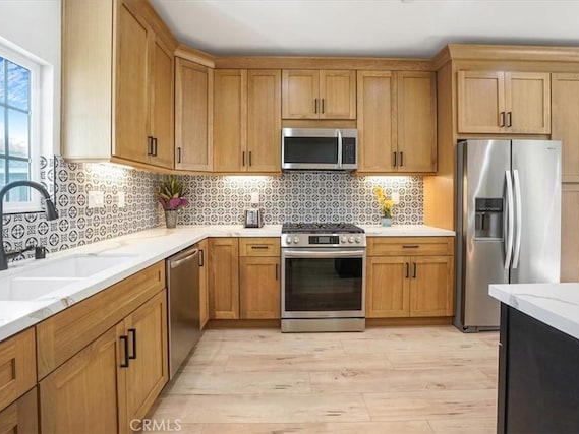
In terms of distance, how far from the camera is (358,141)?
3.28 metres

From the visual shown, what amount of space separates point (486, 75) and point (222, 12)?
235cm

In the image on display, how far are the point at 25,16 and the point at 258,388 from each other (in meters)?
2.42

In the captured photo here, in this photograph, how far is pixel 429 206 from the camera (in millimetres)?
3510

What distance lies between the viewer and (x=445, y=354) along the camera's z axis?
259 cm

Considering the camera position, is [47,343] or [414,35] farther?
[414,35]

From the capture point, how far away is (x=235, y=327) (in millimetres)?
3168

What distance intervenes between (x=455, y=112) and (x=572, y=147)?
1.16 m

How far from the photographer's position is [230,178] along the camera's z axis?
142 inches

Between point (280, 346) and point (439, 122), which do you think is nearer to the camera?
point (280, 346)

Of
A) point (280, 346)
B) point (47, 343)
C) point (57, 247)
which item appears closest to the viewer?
point (47, 343)

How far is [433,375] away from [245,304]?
63.9 inches

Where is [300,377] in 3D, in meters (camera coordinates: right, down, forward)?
(0.08, 1.08, 2.28)

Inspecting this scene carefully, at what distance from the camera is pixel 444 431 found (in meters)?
1.73

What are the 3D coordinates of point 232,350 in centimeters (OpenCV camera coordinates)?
(-45, 106, 272)

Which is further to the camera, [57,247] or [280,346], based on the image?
[280,346]

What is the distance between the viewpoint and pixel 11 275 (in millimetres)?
1477

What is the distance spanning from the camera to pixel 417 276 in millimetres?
3080

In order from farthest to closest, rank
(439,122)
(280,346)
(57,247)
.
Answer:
(439,122)
(280,346)
(57,247)

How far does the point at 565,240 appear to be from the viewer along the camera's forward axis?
3.04 m

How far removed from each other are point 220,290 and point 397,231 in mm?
1712

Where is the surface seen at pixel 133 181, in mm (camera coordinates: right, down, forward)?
(-1323, -304, 2925)

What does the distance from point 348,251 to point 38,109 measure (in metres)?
2.39
